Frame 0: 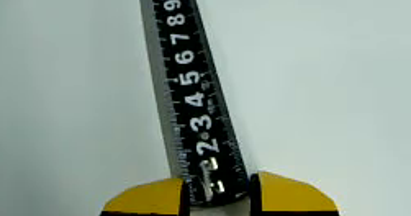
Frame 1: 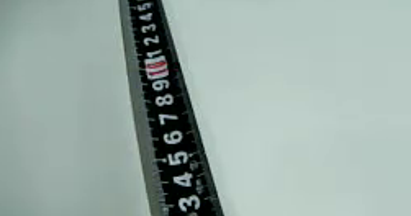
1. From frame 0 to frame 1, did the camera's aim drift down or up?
up
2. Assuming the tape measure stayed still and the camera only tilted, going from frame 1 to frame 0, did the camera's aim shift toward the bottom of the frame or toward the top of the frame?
toward the bottom of the frame
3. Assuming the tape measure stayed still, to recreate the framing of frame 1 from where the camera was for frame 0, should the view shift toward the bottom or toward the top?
toward the top
